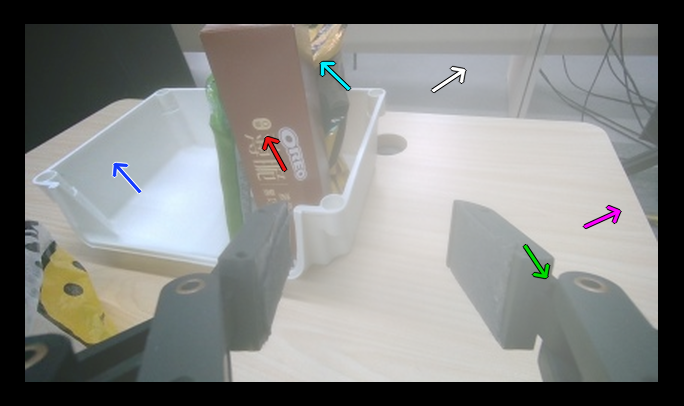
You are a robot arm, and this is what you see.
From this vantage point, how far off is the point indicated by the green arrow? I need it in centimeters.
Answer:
6.8 cm
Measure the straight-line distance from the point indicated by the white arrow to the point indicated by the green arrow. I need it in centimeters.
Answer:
218.6 cm
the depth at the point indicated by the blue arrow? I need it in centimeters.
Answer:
35.7 cm
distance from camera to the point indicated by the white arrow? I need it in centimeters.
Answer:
196.8 cm
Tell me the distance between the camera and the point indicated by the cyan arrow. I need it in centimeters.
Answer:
24.3 cm
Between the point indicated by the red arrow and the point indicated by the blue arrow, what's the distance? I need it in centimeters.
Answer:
25.0 cm
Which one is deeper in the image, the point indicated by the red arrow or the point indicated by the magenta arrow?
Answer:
The point indicated by the magenta arrow
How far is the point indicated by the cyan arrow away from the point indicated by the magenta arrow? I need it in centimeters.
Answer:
29.4 cm
